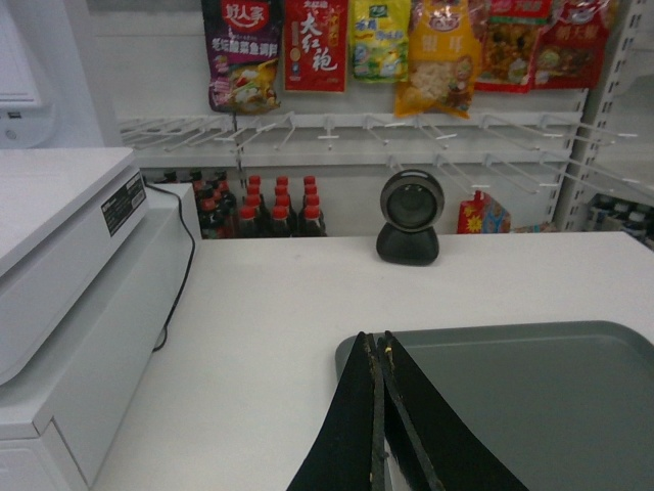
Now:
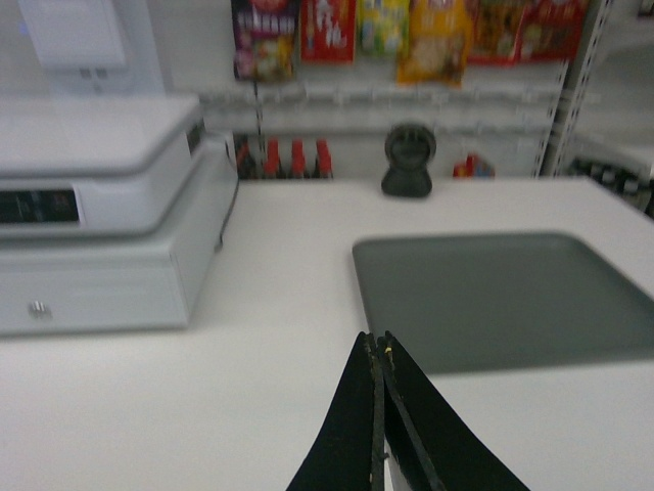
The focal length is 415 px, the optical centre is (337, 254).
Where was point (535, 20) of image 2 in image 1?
[552, 43]
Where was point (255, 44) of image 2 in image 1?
[233, 69]
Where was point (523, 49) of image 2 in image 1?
[538, 75]
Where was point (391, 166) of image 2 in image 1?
[389, 223]
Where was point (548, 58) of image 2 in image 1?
[565, 85]
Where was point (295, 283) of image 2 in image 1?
[256, 410]
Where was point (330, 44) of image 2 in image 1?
[318, 69]
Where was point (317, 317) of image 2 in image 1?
[281, 478]
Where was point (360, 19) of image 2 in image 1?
[352, 42]
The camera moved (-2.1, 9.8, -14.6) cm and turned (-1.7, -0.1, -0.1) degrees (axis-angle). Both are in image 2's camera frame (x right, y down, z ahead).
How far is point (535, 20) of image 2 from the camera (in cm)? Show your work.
Same point in image 1: (552, 43)
Lens distortion: small
With the camera's turn undone = (552, 43) rotated by (1.7, 0.1, 0.1) degrees = (557, 27)
Disparity in x = 557 − 535 = 22 px
Pixels from centre = 557 − 337 = 220 px
Depth = (focal length × move right − pixels from centre × move ahead) ÷ disparity = (415 × (-2.1) − 220 × (-14.6)) ÷ 22 = (-871.5 − (-3212)) ÷ 22 = 2340.5 ÷ 22 = 106.4 cm
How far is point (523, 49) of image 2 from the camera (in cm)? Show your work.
Same point in image 1: (538, 75)
Lens distortion: small
With the camera's turn undone = (538, 75) rotated by (1.7, 0.1, 0.1) degrees = (542, 60)
Disparity in x = 542 − 523 = 19 px
Pixels from centre = 542 − 337 = 205 px
Depth = (focal length × move right − pixels from centre × move ahead) ÷ disparity = (415 × (-2.1) − 205 × (-14.6)) ÷ 19 = (-871.5 − (-2993)) ÷ 19 = 2121.5 ÷ 19 = 111.7 cm
